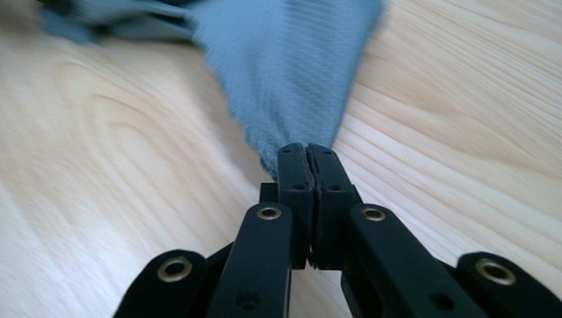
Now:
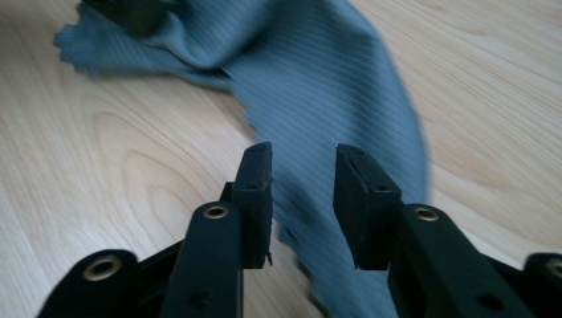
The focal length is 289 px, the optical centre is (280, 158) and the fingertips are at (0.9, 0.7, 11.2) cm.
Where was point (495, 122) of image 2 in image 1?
[441, 57]
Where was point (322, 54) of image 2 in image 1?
out of view
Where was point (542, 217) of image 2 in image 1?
[482, 136]
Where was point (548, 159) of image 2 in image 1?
[489, 87]
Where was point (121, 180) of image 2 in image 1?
[85, 120]
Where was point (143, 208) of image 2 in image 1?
[109, 143]
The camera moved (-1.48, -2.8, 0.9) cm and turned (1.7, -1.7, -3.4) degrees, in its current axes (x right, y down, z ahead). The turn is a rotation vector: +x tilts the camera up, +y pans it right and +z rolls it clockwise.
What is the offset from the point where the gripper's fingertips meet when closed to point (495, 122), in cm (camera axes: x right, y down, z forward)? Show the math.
In image 1: (441, 57)
Lens distortion: small
Without the rotation = (441, 57) rotated by (-1.7, 1.7, 3.4) degrees = (456, 75)
Parallax in y = 75 − 122 = -47 px
Pixels from centre = 75 − 158 = -83 px
Depth = (focal length × move down − pixels from centre × move ahead) / parallax = (289 × (-2.8) − (-83) × 0.9) / (-47) = (-809.2 − (-74.7)) / (-47) = -734.5 / (-47) = 15.6 cm
Right of the camera = (x − centre x) × depth / focal length = (495 − 280) × 15.6 / 289 = 11.6 cm
Down from the camera = (y − centre y) × depth / focal length = (122 − 158) × 15.6 / 289 = -1.9 cm
Offset = (right, down, depth) − fingertips = (11.6, -1.9, 15.6) − (0.9, 0.7, 11.2) = (10.7, -2.6, 4.4) cm
Between the fingers? no
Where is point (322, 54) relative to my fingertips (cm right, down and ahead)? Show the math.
In image 1: out of view, so can't triangulate
Depth ≈ 13.0 cm
Right of the camera = (x − centre x) × depth / focal length = (322 − 280) × 13.0 / 289 = 1.9 cm
Down from the camera = (y − centre y) × depth / focal length = (54 − 158) × 13.0 / 289 = -4.7 cm
Offset = (right, down, depth) − fingertips = (1.9, -4.7, 13.0) − (0.9, 0.7, 11.2) = (1.0, -5.4, 1.8) cm
Between the fingers? no
